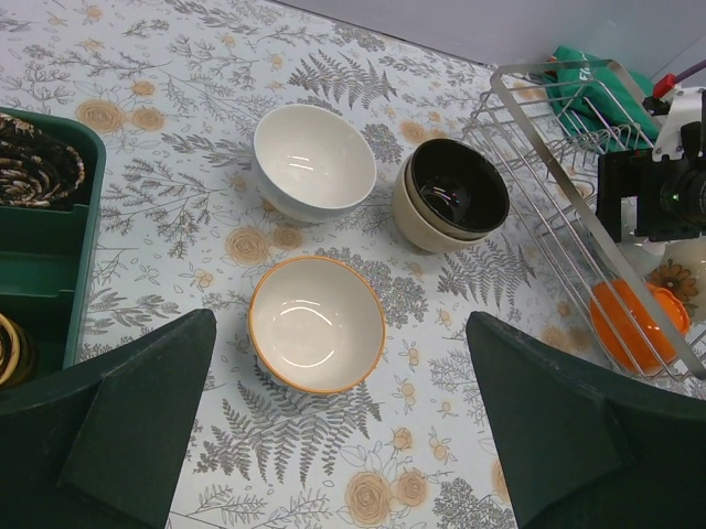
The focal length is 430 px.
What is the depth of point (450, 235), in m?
0.414
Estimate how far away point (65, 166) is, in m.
0.293
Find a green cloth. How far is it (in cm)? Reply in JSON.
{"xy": [611, 112], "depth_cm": 68.6}
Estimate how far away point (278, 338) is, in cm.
37.1
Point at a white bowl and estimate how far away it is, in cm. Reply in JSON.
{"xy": [314, 314], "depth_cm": 39.4}
